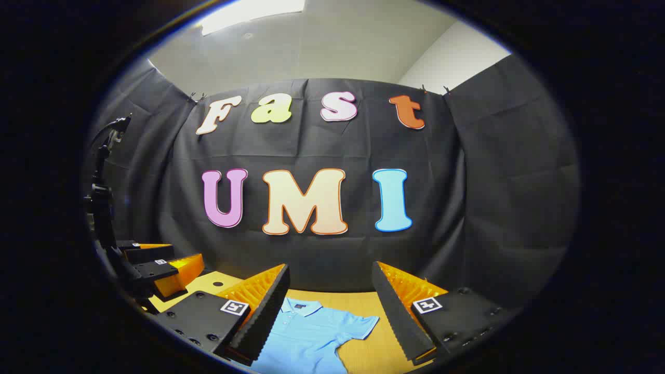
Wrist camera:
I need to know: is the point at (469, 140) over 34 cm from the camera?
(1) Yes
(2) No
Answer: (1)
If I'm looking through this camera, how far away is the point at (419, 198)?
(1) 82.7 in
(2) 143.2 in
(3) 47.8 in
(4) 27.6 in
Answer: (4)
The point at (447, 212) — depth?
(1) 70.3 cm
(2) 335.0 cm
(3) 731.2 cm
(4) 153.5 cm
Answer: (1)
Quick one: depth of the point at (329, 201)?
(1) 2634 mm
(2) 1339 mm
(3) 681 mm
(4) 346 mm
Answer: (3)
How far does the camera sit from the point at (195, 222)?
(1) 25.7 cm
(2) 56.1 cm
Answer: (2)
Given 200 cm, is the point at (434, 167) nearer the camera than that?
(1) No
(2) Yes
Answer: (2)
